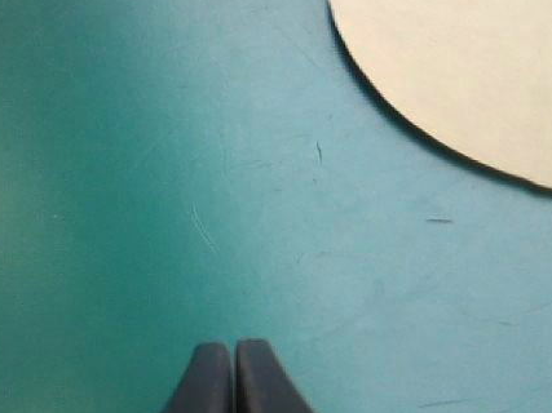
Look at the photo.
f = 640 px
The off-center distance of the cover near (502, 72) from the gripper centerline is 10.9 cm right.
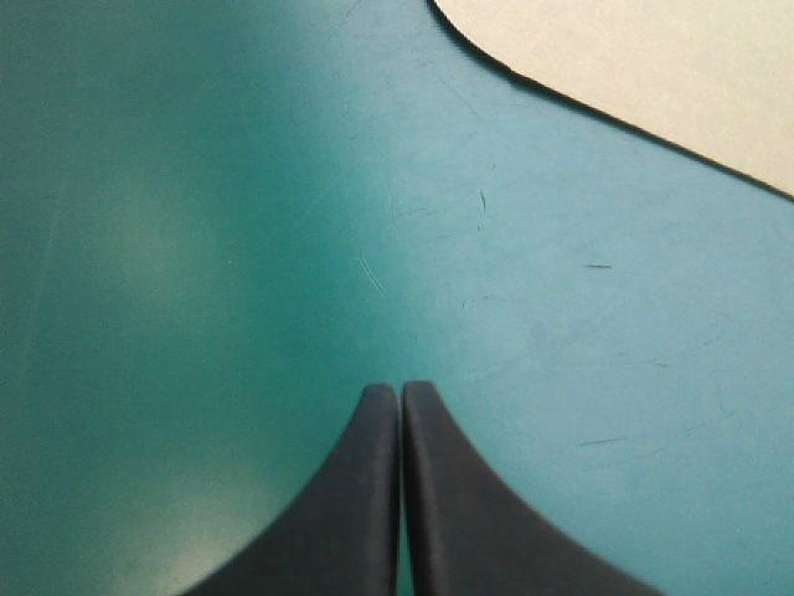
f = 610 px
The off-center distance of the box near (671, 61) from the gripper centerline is 11.8 cm right.
